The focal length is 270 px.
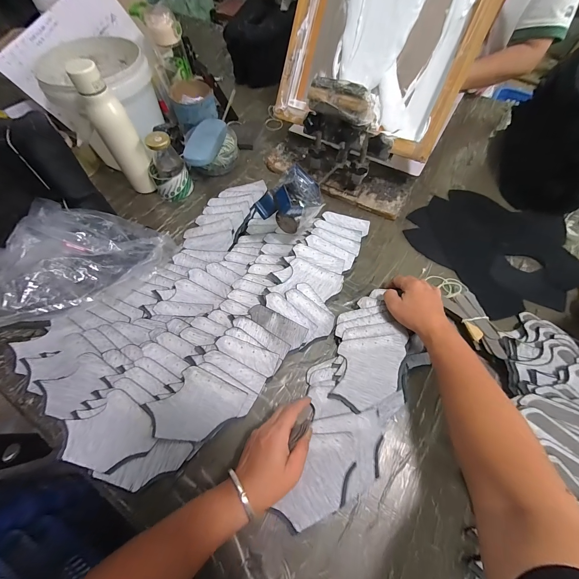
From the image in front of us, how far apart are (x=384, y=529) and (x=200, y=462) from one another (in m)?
0.259

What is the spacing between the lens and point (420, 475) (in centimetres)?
37.2

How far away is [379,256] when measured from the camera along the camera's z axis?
0.554 meters

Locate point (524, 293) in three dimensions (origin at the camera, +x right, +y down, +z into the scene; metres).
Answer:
(0.435, 0.007, 0.501)

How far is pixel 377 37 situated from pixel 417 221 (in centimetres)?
37.0

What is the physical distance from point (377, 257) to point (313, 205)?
0.179m

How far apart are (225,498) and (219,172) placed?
65.2 cm

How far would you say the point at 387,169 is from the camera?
0.658m

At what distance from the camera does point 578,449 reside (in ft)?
1.135

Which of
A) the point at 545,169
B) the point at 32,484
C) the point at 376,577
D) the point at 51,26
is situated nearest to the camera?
the point at 376,577

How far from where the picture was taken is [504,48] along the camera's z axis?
2.392ft

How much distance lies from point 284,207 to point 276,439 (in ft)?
1.089

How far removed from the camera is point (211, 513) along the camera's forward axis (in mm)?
296

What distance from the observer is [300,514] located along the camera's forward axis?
0.350m

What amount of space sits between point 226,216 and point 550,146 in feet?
2.201

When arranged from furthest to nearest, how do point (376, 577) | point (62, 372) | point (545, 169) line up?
point (545, 169), point (62, 372), point (376, 577)

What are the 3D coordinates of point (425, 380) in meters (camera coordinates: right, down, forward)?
(0.216, 0.143, 0.427)

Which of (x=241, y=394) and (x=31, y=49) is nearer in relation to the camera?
(x=241, y=394)

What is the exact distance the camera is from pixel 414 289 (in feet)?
1.405

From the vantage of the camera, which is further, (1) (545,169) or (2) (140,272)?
(1) (545,169)

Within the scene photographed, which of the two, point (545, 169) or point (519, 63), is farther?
point (519, 63)

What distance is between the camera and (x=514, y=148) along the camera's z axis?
2.046 feet

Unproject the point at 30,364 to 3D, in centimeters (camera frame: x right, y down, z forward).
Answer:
(-42.1, 12.2, 43.9)
